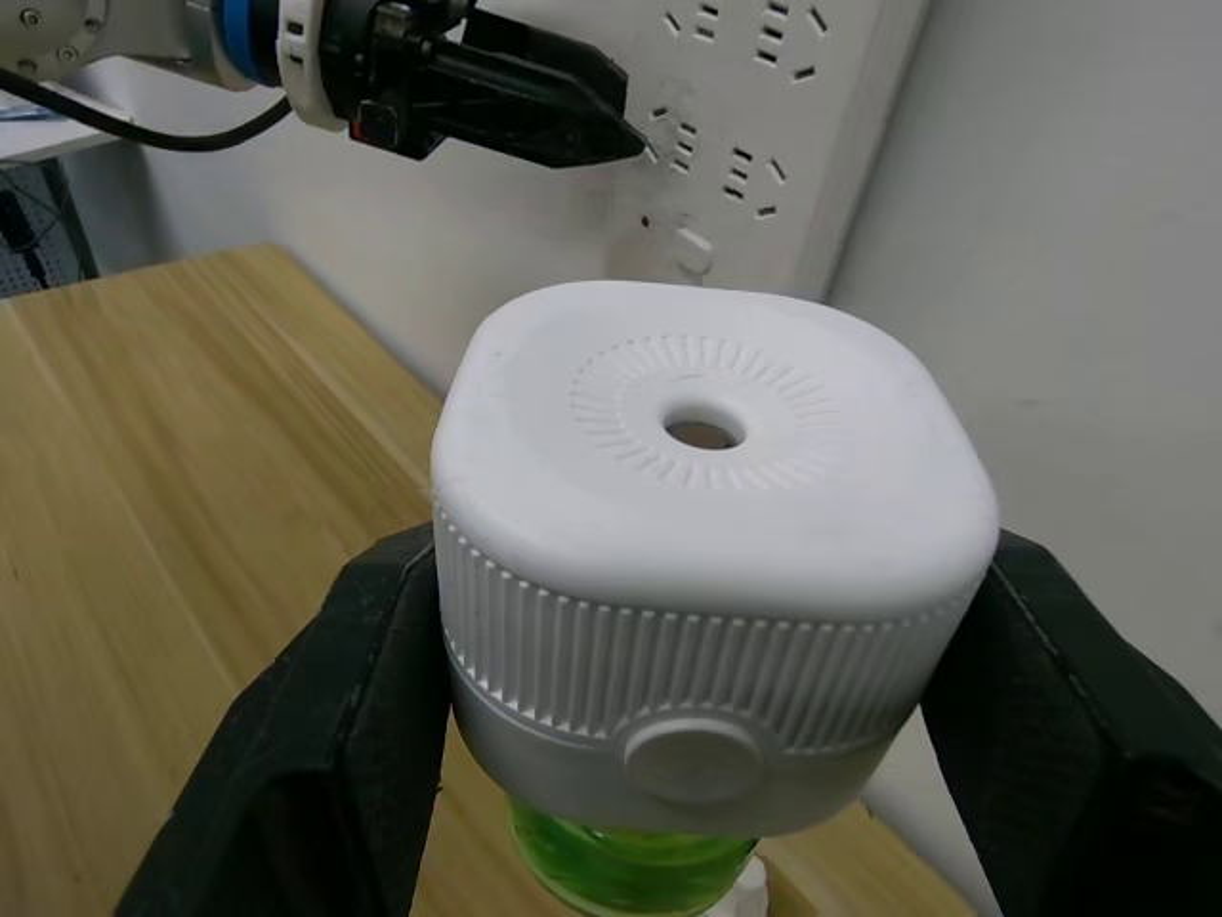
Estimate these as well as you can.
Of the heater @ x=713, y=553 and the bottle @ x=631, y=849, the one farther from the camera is the bottle.
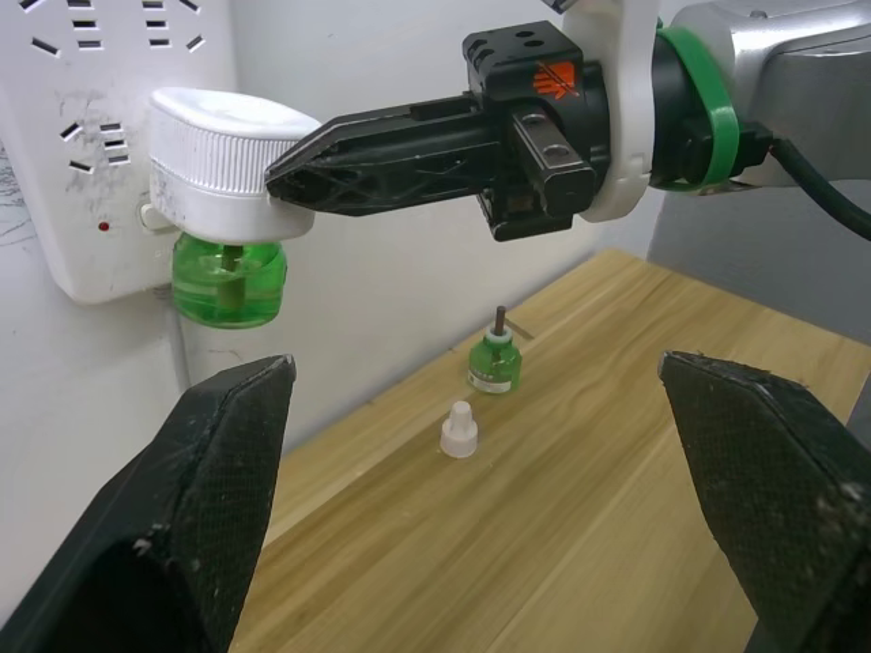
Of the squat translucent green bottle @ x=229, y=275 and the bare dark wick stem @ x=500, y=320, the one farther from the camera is the bare dark wick stem.
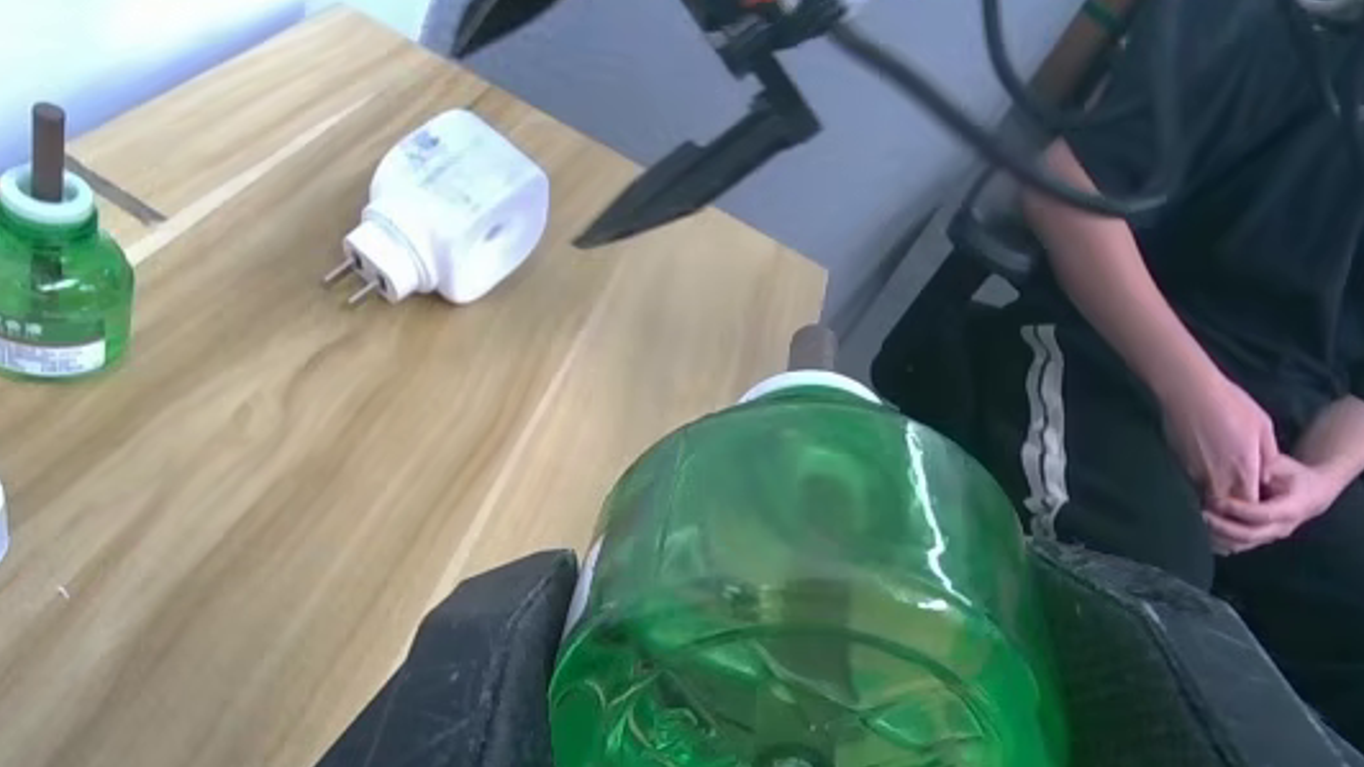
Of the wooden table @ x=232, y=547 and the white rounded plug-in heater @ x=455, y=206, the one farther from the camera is the white rounded plug-in heater.
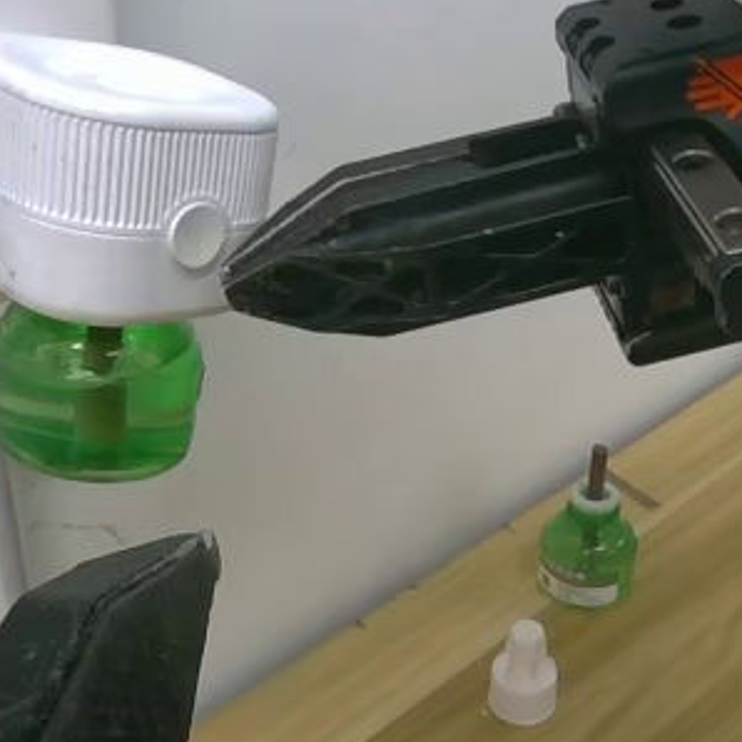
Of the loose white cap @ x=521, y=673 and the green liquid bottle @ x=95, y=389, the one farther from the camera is the loose white cap.
